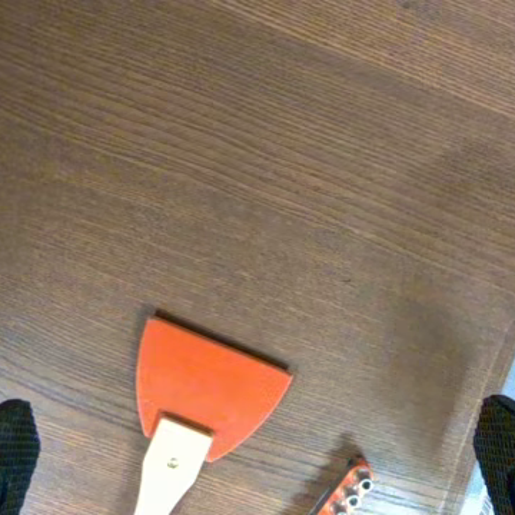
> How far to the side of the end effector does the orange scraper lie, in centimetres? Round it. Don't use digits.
left three centimetres
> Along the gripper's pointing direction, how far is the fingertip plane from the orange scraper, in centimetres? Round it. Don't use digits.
fifteen centimetres
